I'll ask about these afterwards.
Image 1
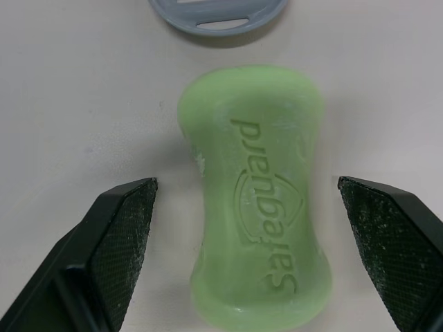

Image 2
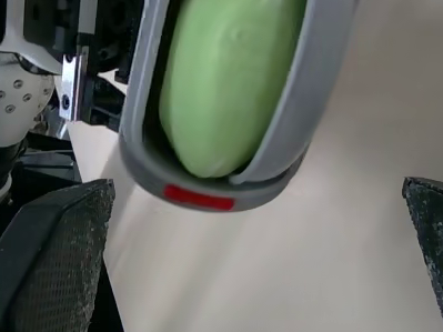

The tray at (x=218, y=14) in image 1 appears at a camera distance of 10 centimetres.
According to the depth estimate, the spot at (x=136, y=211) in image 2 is 30 centimetres from the camera.
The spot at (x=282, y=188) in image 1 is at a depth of 8 centimetres.
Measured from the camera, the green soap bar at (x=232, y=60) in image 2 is 7 centimetres away.
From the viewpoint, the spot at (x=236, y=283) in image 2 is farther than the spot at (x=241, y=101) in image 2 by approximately 12 centimetres.
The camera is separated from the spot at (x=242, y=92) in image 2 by 8 centimetres.
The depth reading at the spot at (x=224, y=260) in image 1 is 8 centimetres.
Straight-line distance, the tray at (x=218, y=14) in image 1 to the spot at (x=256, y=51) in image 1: 2 centimetres.
